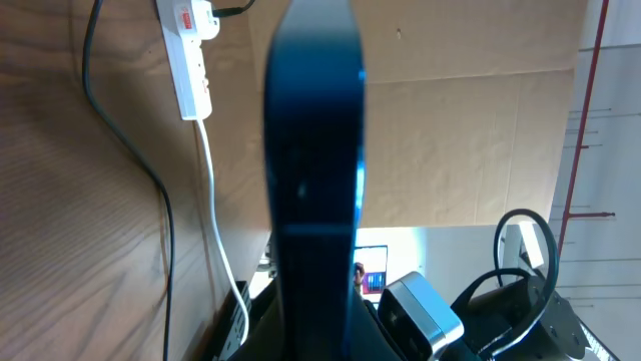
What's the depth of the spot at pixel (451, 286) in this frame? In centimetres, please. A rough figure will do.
351 centimetres.
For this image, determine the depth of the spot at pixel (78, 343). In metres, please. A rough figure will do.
0.26 metres.
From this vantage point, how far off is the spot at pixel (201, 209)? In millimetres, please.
499 millimetres.
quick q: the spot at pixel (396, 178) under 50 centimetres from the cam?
No.
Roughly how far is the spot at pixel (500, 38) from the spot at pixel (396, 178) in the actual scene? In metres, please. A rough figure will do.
0.43 metres.
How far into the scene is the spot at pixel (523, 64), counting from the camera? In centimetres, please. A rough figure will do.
79 centimetres.
